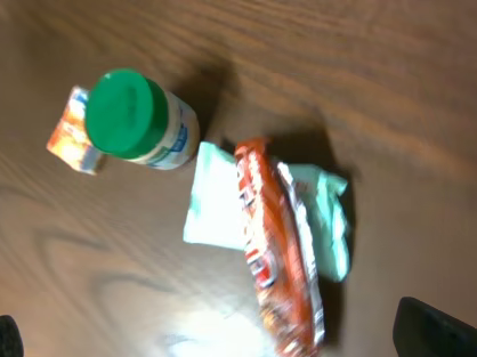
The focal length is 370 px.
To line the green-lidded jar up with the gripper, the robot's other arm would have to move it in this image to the right.
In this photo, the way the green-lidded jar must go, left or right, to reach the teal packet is right.
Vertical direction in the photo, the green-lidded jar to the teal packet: down.
